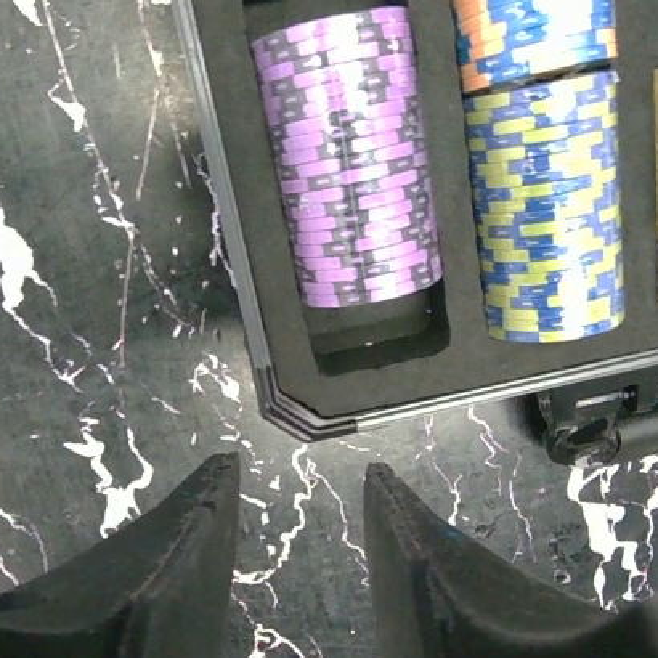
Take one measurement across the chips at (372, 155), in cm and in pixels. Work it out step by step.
Actual size ≈ 3.7 cm
Endpoints: (278, 174), (424, 145)
Size in pixels = √((424 - 278)² + (174 - 145)²) = 149 px
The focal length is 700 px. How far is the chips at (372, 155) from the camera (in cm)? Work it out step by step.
Depth = focal length × actual size / size in pixels = 700 × 3.7 / 149 = 17.4 cm
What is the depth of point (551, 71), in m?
0.167
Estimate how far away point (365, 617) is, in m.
0.294
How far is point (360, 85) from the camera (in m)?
0.161
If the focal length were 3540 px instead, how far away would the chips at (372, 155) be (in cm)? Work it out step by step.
Depth = focal length × actual size / size in pixels = 3540 × 3.7 / 149 = 87.9 cm
